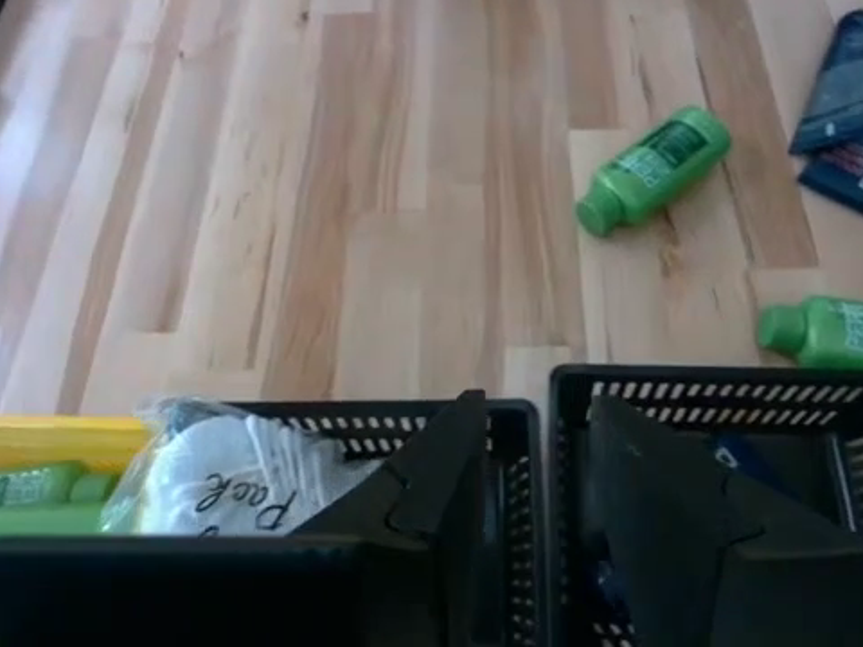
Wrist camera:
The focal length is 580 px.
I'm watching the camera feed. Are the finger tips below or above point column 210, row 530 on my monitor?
The finger tips appear above point column 210, row 530 in the 2D image.
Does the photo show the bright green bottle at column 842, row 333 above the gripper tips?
Yes.
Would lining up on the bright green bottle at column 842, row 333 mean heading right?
Yes.
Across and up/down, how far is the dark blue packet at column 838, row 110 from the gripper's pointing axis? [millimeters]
It's 192 mm right and 60 mm up in the gripper's frame.
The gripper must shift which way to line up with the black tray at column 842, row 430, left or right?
Pretty sure it's right.
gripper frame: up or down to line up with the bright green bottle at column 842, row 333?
You'd move down.
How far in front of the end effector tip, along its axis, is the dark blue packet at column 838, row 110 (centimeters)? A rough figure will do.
That'd be 26 cm.
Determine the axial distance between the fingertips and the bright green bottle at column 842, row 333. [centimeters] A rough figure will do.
Something like 16 cm.
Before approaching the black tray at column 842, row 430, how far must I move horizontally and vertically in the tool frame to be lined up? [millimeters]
To line the gripper up with the black tray at column 842, row 430 in its own frame, it should move 155 mm right and 82 mm down.
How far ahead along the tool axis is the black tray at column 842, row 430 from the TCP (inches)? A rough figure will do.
6 in or so.
